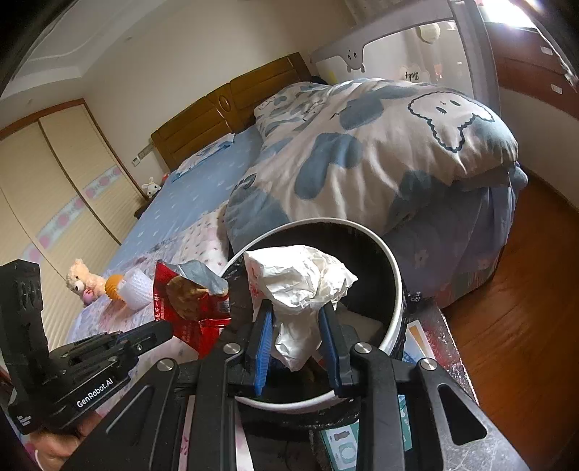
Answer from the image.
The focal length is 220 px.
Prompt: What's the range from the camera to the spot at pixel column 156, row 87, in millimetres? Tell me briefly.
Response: The spot at pixel column 156, row 87 sits about 1566 millimeters away.

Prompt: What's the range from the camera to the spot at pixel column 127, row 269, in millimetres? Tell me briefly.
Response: The spot at pixel column 127, row 269 sits about 712 millimeters away.

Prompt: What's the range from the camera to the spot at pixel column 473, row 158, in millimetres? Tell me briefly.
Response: The spot at pixel column 473, row 158 sits about 241 millimeters away.

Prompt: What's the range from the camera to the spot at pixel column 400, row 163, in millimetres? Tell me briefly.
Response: The spot at pixel column 400, row 163 sits about 269 millimeters away.

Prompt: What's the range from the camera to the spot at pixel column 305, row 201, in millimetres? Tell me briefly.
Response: The spot at pixel column 305, row 201 sits about 309 millimeters away.

